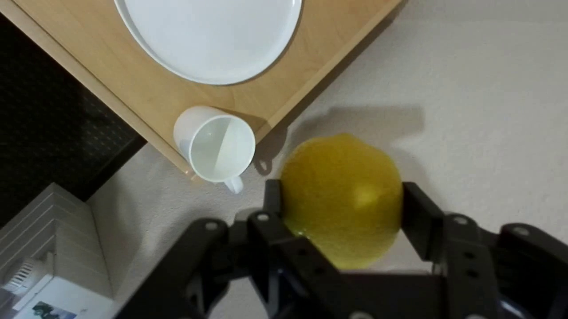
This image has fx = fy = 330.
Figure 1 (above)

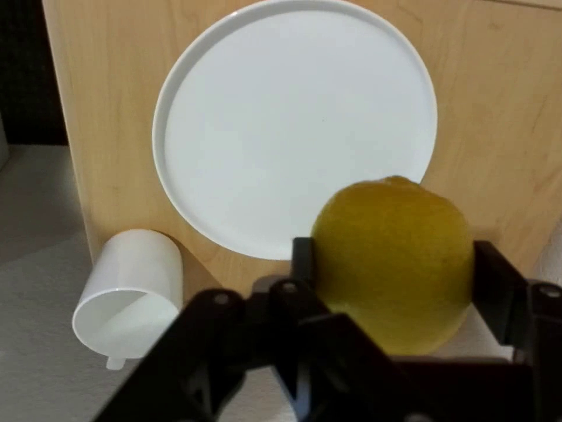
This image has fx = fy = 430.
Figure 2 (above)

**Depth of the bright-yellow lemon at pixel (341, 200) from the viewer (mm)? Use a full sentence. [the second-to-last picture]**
By my estimate, the bright-yellow lemon at pixel (341, 200) is 142 mm from the camera.

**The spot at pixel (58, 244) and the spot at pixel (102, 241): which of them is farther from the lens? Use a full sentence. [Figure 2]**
Seen from the camera, of the spot at pixel (58, 244) and the spot at pixel (102, 241) the further one is the spot at pixel (58, 244).

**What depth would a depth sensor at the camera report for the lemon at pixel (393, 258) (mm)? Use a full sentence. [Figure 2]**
The depth at the lemon at pixel (393, 258) is 141 mm.

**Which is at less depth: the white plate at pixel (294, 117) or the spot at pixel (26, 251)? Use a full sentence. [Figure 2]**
Between the spot at pixel (26, 251) and the white plate at pixel (294, 117), the nearer to the camera turns out to be the white plate at pixel (294, 117).

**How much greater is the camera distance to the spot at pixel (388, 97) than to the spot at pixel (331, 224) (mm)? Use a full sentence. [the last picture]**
Relative to the spot at pixel (331, 224), the spot at pixel (388, 97) is further back by 232 mm.

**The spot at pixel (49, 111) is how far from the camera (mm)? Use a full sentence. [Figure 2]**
The distance between the lens and the spot at pixel (49, 111) is 1102 mm.

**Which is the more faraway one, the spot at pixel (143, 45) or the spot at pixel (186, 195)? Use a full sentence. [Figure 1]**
Of the spot at pixel (143, 45) and the spot at pixel (186, 195), the more remote from the camera is the spot at pixel (186, 195).

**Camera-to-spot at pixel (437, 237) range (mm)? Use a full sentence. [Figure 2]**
From the lens, the spot at pixel (437, 237) is about 143 mm away.

